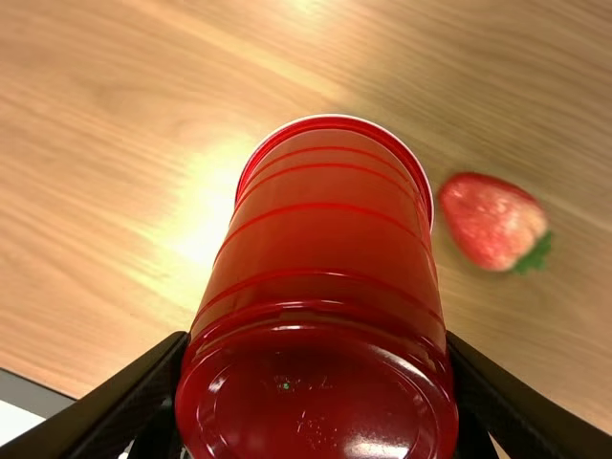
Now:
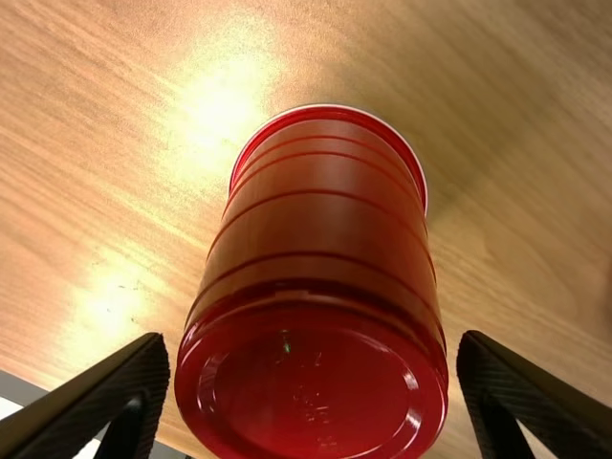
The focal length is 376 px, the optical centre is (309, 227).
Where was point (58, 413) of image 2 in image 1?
on the gripper
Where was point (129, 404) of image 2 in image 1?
on the gripper
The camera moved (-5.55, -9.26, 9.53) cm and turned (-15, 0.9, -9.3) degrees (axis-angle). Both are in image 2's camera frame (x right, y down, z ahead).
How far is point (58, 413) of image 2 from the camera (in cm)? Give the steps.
Same point in image 1: it moves with the camera, so can't triangulate
Depth ≈ 5.9 cm
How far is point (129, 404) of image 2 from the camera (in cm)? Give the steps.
Same point in image 1: it moves with the camera, so can't triangulate
Depth ≈ 7.8 cm
